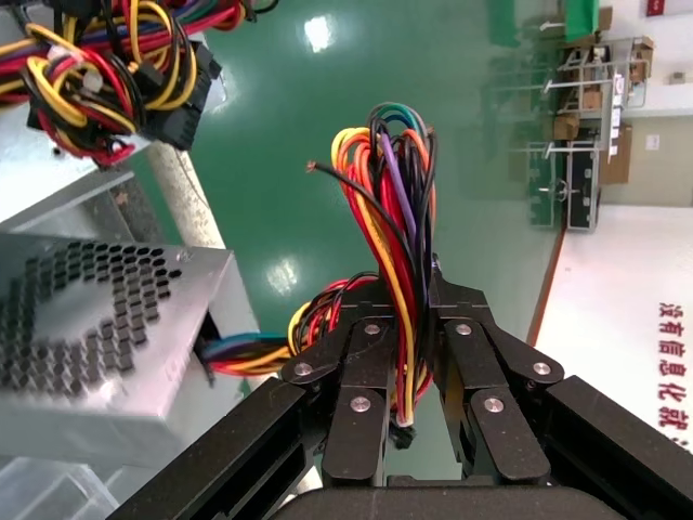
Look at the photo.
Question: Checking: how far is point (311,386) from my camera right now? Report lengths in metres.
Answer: 0.100 metres

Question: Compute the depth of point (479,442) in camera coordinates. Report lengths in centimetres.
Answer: 8.3 centimetres

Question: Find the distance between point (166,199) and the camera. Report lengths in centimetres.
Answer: 36.8 centimetres

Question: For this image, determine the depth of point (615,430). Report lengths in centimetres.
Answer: 8.1 centimetres

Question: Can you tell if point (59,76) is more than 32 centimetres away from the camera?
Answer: nope

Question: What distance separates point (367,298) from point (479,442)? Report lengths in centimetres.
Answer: 6.1 centimetres

